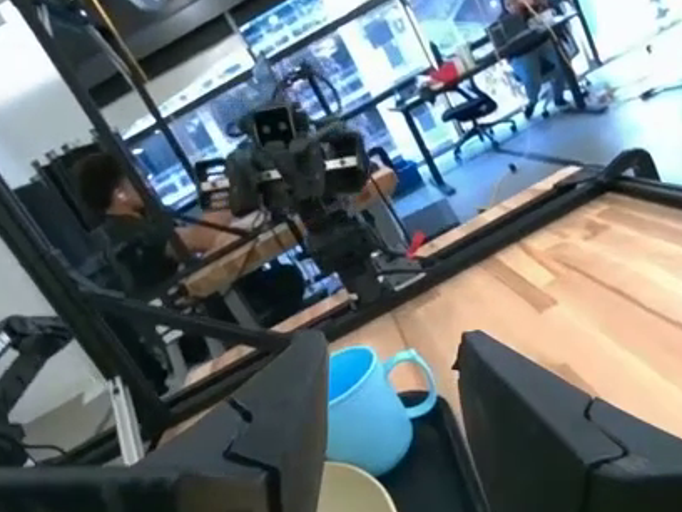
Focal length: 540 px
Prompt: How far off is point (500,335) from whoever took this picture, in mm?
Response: 574 mm

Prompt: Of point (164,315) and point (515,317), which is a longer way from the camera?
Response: point (164,315)

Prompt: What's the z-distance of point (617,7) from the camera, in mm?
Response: 4358 mm

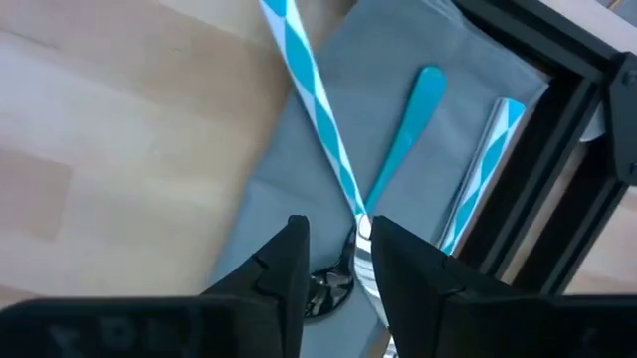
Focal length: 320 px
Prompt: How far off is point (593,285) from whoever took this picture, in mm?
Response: 272 mm

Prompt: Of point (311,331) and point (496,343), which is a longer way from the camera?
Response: point (311,331)

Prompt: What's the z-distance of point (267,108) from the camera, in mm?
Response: 173 mm

